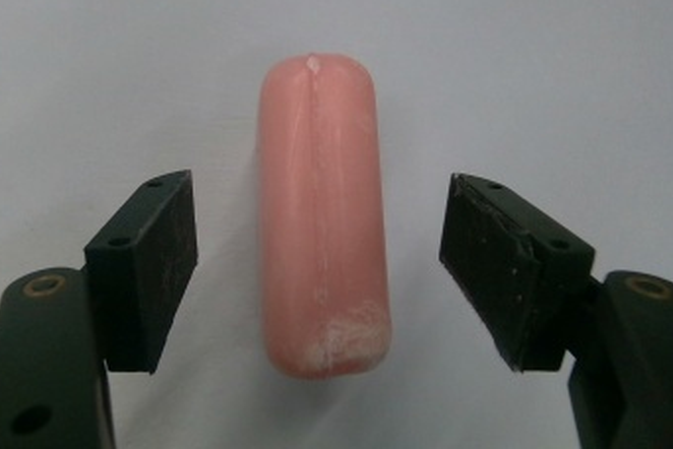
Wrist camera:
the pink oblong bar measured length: 75 millimetres
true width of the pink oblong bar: 29 millimetres
